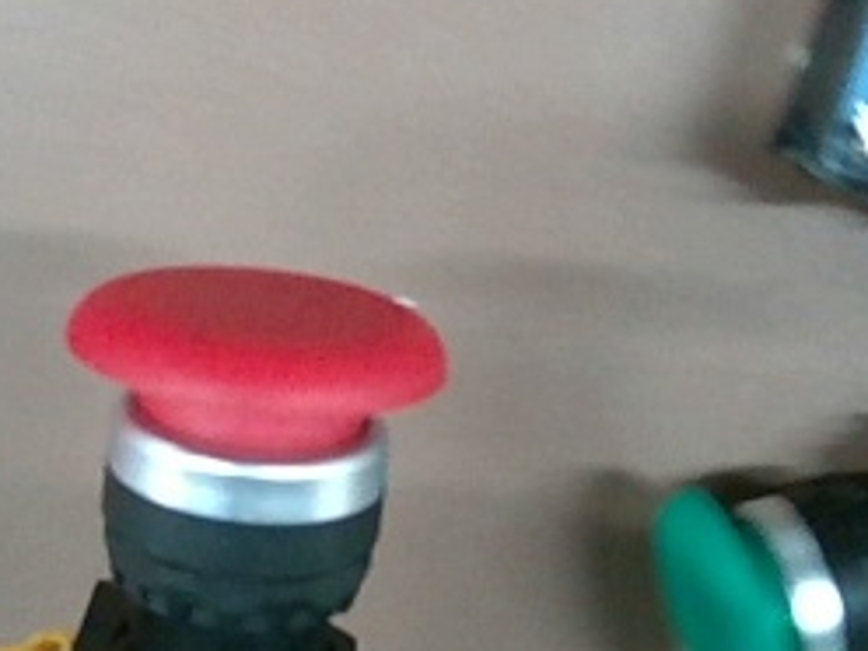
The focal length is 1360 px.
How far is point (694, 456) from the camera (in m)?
0.226
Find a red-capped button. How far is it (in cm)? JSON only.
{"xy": [246, 365], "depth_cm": 12.7}
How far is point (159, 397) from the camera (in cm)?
13.0
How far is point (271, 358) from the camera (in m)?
0.128
